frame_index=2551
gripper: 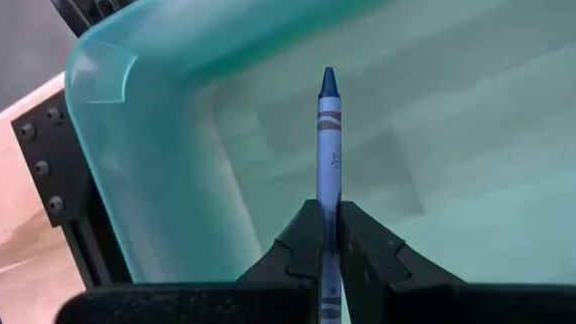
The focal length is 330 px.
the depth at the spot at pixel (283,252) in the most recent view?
Approximately 70 mm

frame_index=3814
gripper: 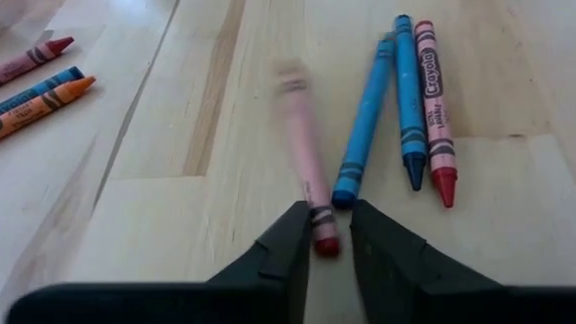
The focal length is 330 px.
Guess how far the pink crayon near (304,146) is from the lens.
Approximately 128 mm

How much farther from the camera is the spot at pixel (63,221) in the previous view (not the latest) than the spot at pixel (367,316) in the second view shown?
85 mm

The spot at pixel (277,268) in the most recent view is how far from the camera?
Approximately 63 mm

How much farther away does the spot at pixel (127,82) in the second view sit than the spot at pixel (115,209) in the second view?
Approximately 38 mm

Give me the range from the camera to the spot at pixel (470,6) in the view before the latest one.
Approximately 121 mm

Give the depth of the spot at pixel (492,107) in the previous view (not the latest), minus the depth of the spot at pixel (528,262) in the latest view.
30 mm

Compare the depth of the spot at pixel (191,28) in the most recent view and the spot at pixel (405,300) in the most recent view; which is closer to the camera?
The spot at pixel (405,300) in the most recent view

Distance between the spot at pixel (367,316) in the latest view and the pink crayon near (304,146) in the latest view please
Approximately 65 mm

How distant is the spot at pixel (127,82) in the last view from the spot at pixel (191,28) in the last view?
Approximately 46 mm

